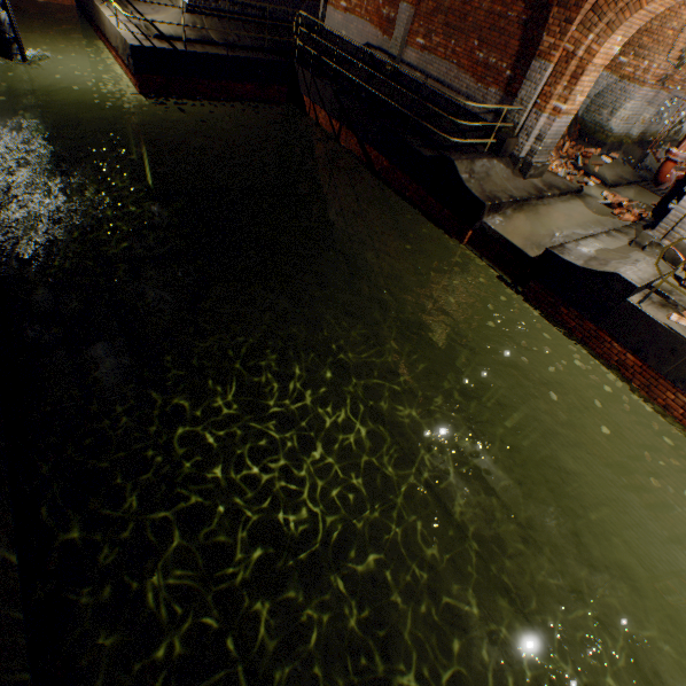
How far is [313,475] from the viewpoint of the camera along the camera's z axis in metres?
8.65

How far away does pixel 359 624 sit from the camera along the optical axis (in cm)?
698

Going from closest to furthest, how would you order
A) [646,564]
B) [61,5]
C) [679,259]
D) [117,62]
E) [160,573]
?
[160,573] → [679,259] → [646,564] → [117,62] → [61,5]

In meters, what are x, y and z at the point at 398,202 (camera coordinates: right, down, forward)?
(1.57, -3.95, 10.30)

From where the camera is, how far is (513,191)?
29.3 feet

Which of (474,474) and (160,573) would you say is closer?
(160,573)

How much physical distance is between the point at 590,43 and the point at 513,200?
329 centimetres

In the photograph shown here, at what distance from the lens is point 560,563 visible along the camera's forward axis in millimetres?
8012

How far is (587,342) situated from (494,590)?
17.9ft

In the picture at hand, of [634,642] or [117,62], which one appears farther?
[117,62]

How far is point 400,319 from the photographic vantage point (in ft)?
37.3

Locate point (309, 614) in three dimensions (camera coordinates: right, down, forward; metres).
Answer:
(-0.63, 5.04, 6.87)

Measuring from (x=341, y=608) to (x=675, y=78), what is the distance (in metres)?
17.2

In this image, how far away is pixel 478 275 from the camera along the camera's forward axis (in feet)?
29.8

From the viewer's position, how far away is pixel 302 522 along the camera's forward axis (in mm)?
7791

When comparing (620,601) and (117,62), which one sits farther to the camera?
(117,62)

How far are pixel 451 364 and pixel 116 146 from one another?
51.9 ft

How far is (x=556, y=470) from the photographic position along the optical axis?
8.65 m

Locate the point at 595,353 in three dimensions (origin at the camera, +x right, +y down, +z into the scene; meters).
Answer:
(4.93, 0.21, 7.20)

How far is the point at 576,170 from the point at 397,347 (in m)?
8.10

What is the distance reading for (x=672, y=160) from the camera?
22.9 feet

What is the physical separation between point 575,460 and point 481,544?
9.14 feet

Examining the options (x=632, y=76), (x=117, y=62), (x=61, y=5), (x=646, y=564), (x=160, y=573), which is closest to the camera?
(x=160, y=573)
